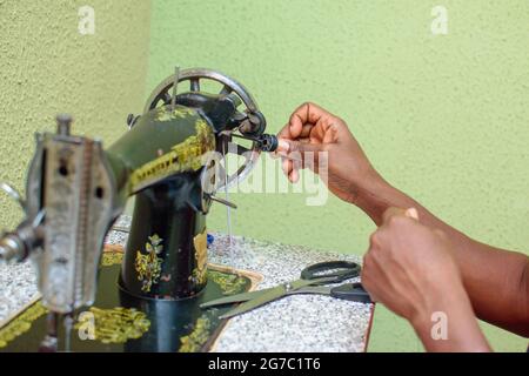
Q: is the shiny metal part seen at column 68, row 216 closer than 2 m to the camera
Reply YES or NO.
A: YES
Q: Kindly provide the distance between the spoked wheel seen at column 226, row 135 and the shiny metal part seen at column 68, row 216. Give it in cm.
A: Roughly 26.0 cm
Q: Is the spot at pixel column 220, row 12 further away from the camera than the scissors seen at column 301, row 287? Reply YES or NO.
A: YES
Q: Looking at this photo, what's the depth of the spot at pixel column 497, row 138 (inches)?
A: Roughly 46.0 in
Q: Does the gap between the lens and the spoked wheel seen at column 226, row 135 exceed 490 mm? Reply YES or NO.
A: YES
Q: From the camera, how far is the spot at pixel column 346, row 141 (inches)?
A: Roughly 39.9 in
